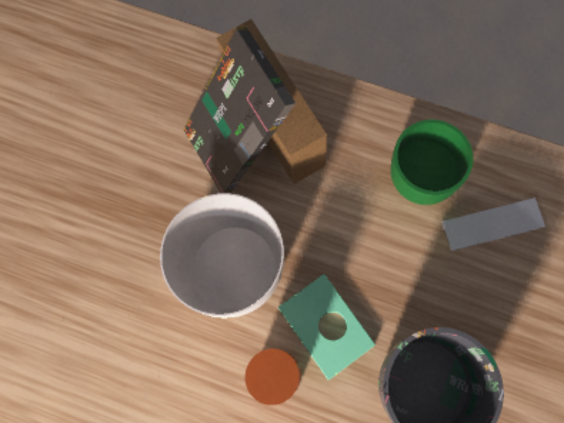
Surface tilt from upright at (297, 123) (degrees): 90
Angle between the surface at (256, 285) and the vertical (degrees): 90
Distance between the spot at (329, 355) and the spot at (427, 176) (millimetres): 175
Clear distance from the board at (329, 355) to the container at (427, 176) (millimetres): 96
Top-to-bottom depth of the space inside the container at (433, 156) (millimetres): 38
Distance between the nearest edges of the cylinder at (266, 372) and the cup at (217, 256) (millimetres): 31
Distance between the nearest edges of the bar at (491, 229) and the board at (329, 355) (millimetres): 100
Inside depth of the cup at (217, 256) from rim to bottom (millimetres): 72
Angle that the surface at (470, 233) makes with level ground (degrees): 0
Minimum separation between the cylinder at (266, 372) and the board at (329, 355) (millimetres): 12
